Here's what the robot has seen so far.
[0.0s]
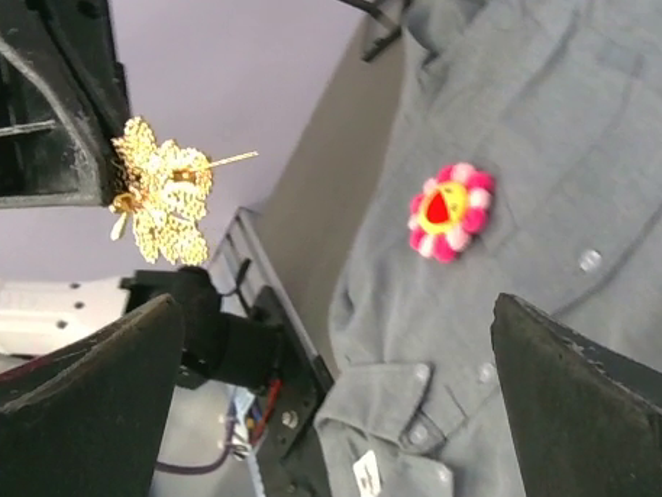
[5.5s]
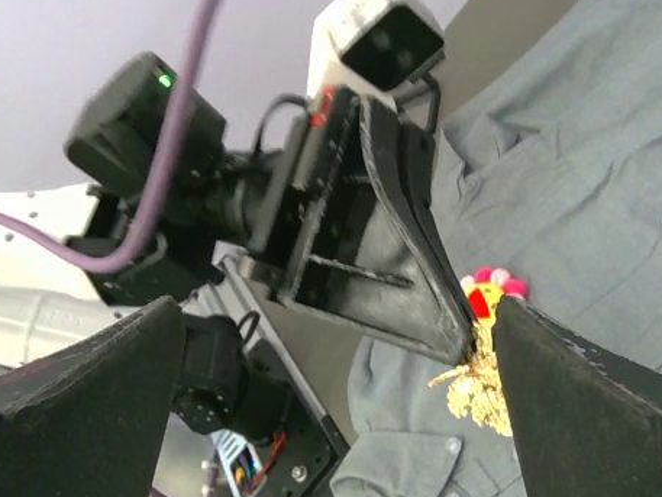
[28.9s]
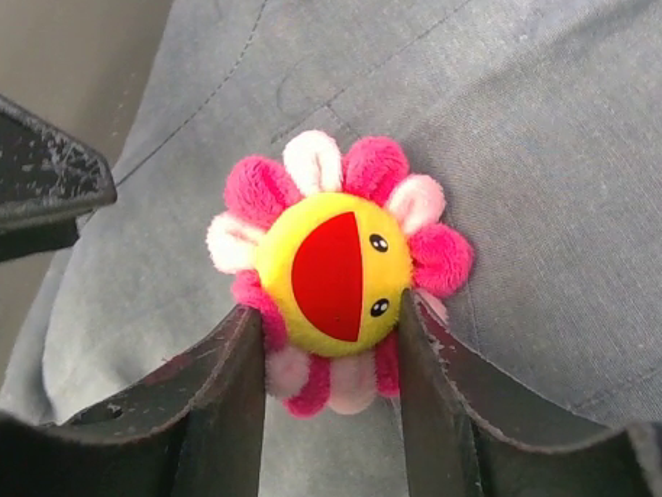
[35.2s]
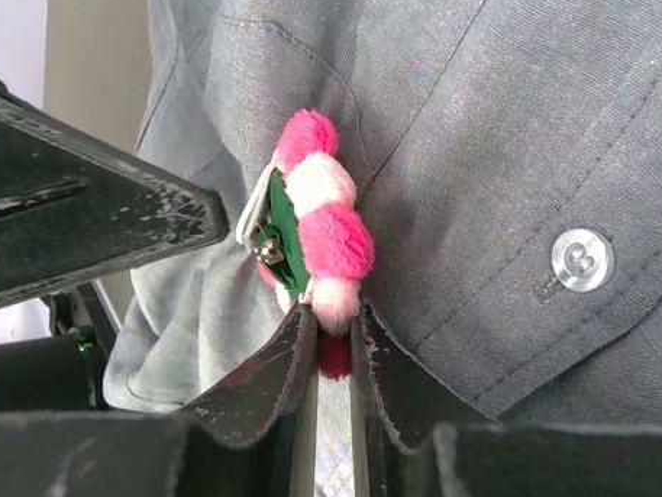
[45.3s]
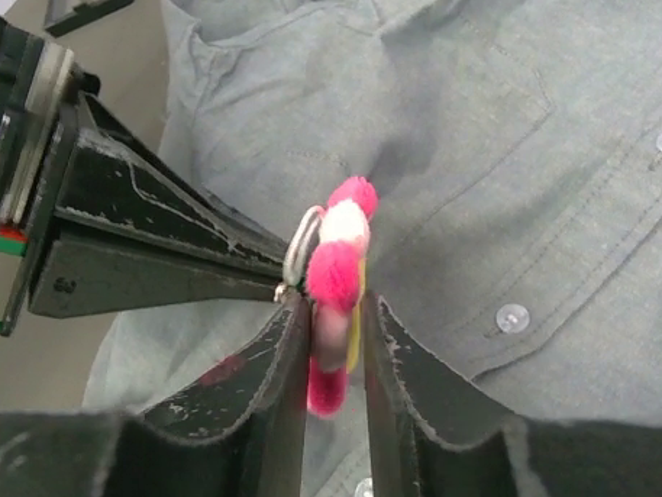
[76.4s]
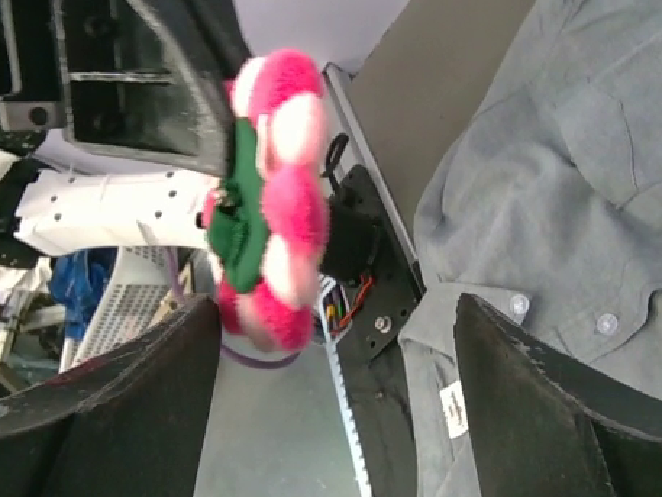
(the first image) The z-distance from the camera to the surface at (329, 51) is 28.7in.
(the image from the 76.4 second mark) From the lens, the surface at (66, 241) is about 19.3in away.
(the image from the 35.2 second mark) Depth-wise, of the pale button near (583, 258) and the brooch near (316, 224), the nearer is the pale button.
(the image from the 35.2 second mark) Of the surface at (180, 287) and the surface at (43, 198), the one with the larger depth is the surface at (180, 287).
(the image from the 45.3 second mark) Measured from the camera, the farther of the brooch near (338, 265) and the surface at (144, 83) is the surface at (144, 83).
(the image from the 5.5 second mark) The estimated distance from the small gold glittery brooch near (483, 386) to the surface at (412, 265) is 2.1in.
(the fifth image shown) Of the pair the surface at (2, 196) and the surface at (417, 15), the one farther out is the surface at (417, 15).
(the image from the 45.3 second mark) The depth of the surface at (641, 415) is 7.1in.
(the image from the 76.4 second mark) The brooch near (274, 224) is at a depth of 4.3in.
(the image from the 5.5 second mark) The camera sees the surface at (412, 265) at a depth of 8.9in.
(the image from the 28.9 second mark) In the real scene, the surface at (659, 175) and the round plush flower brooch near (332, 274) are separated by 3.0in, point to point.
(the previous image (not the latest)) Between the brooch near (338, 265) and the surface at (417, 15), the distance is 6.5in.
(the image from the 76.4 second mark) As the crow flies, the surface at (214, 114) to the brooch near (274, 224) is 1.7in.
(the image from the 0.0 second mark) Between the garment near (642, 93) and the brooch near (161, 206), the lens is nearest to the brooch.
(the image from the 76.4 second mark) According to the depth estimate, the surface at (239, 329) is 5.3in from the camera.
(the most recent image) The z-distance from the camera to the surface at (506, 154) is 14.9in.
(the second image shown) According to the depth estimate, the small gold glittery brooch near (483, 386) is 7.8in from the camera.
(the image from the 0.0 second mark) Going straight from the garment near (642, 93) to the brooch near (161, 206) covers 10.4in.
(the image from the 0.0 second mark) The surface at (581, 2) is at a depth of 13.8in.
